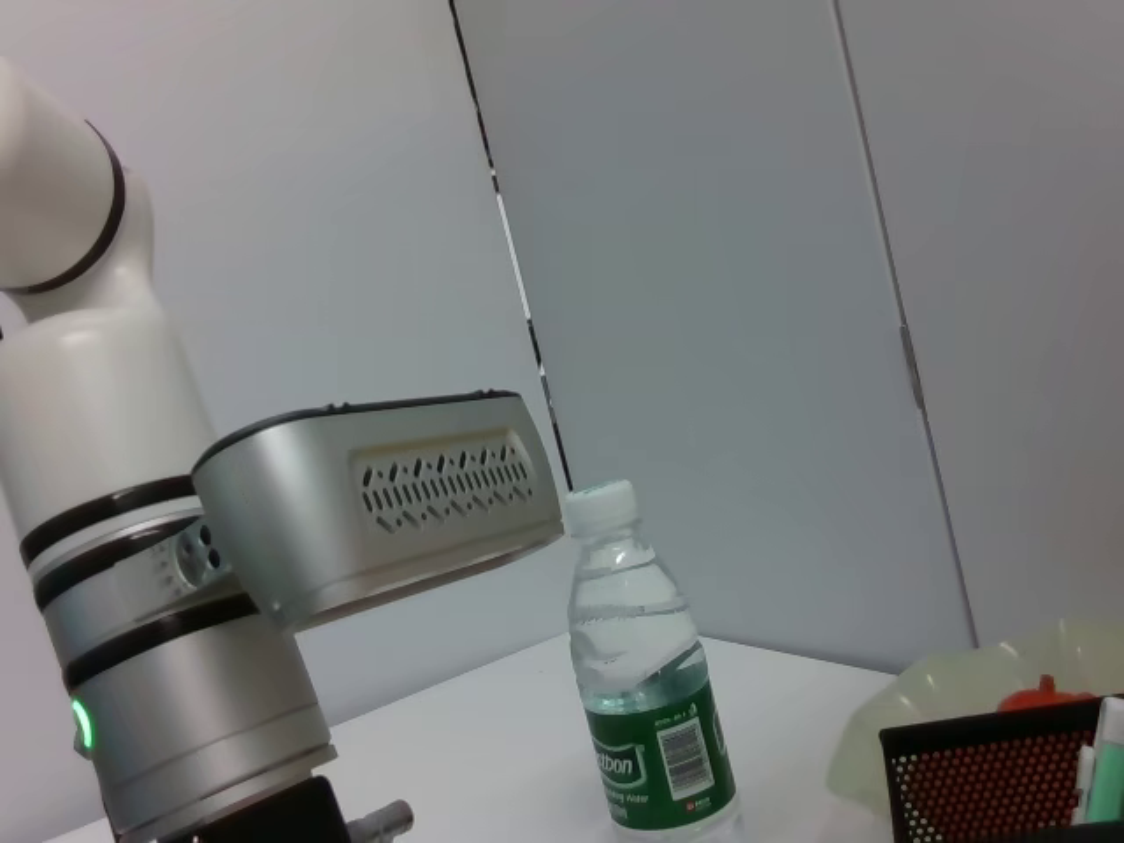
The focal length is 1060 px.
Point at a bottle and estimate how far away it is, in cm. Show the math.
Pixel: (641, 705)
Edges: (577, 678), (703, 647)
Size in pixels = √((703 - 577)² + (678 - 647)²) = 130 px
Real size ≈ 5.9 cm
Depth = focal length · real size / size in pixels = 1060 · 5.9 / 130 = 48.1 cm
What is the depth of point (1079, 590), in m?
0.54
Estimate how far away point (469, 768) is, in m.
0.68
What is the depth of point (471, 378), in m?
0.91
